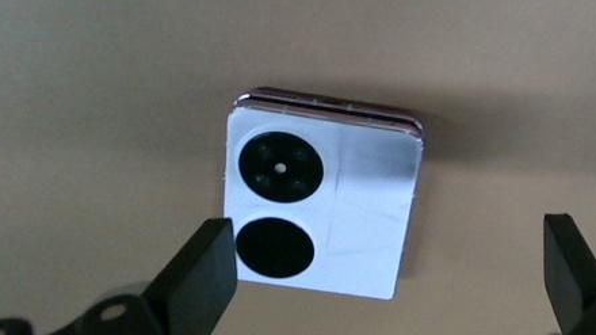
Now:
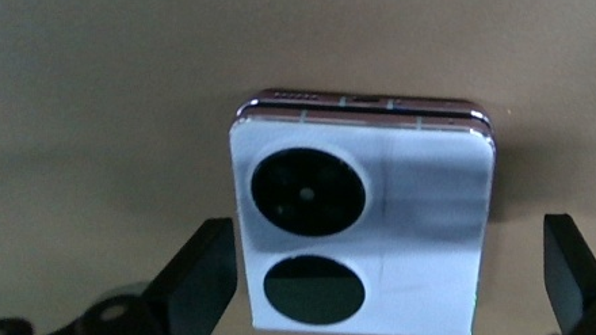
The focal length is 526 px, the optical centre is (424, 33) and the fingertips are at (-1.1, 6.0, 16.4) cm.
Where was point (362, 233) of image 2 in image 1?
[317, 204]
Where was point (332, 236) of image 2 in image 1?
[295, 204]
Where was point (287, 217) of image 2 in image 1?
[263, 185]
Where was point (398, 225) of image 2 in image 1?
[346, 200]
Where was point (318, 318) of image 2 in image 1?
[276, 271]
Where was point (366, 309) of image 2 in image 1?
[314, 267]
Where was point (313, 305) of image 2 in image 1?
[273, 260]
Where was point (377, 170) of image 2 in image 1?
[334, 155]
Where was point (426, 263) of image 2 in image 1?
[363, 232]
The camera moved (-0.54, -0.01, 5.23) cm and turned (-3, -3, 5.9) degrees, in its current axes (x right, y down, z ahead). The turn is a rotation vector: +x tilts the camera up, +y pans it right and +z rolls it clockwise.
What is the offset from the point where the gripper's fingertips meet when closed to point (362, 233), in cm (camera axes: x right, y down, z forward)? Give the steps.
In image 1: (317, 204)
Lens distortion: small
Corrected for the turn = (317, 204) rotated by (3, 3, -5.9) degrees = (363, 181)
Disparity in y = 181 - 233 = -52 px
Pixels from centre = 181 - 33 = 148 px
Depth = (focal length × move down - pixels from centre × move ahead) / disparity = (526 × (-0.01) - 148 × 5.23) / (-52) = (-5.26 - 774.04) / (-52) = -779.3 / (-52) = 15.0 cm
Right of the camera = (x - centre x) × depth / focal length = (362 - 424) × 15.0 / 526 = -1.8 cm
Down from the camera = (y - centre y) × depth / focal length = (233 - 33) × 15.0 / 526 = 5.7 cm
Offset = (right, down, depth) - fingertips = (-1.8, 5.7, 15.0) - (-1.1, 6.0, 16.4) = (-0.7, -0.3, -1.4) cm
Would the fingertips close on that exact spot? yes
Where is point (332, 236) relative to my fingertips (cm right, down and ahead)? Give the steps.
In image 1: (295, 204)
Lens distortion: small
Corrected for the turn = (295, 204) rotated by (3, 3, -5.9) degrees = (342, 183)
Disparity in y = 183 - 236 = -53 px
Pixels from centre = 183 - 33 = 150 px
Depth = (focal length × move down - pixels from centre × move ahead) / disparity = (526 × (-0.01) - 150 × 5.23) / (-53) = (-5.26 - 784.5) / (-53) = -789.76 / (-53) = 14.9 cm
Right of the camera = (x - centre x) × depth / focal length = (332 - 424) × 14.9 / 526 = -2.6 cm
Down from the camera = (y - centre y) × depth / focal length = (236 - 33) × 14.9 / 526 = 5.8 cm
Offset = (right, down, depth) - fingertips = (-2.6, 5.8, 14.9) - (-1.1, 6.0, 16.4) = (-1.5, -0.2, -1.5) cm
Would the fingertips close on that exact spot? yes
